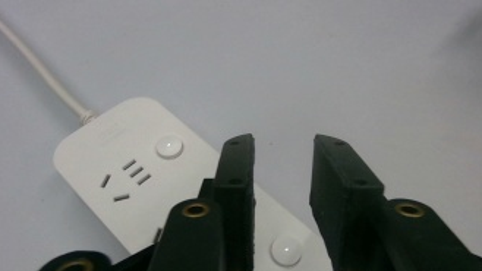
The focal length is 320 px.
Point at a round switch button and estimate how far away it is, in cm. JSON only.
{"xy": [286, 251], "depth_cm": 14.9}
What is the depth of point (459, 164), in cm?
22.1
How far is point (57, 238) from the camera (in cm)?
17.8
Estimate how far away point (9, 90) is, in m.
0.231
